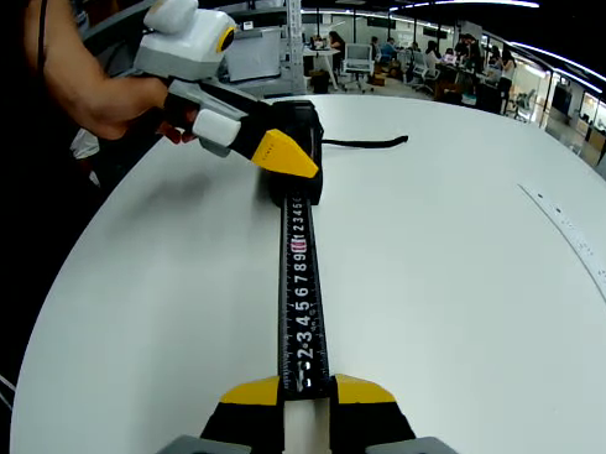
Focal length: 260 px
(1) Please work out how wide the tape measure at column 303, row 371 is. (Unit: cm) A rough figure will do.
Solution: The tape measure at column 303, row 371: about 2 cm.
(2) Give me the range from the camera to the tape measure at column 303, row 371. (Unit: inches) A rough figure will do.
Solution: Roughly 4 in.
